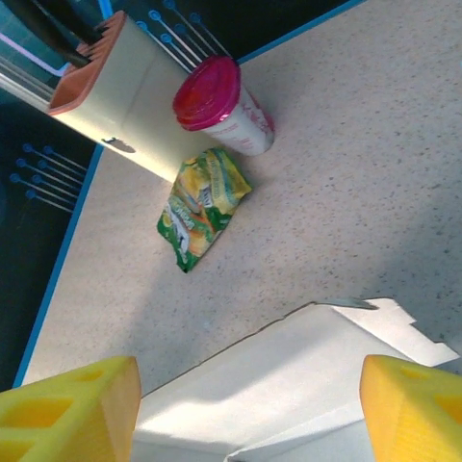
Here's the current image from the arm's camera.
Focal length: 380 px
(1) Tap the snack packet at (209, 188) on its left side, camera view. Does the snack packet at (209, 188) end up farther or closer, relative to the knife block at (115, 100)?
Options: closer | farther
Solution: farther
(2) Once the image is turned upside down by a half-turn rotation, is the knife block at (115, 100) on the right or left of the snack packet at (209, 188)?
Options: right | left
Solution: right
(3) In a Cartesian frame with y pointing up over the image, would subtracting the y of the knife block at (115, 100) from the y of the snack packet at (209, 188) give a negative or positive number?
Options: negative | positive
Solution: negative
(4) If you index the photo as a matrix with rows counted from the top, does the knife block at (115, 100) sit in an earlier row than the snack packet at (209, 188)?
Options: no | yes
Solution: yes
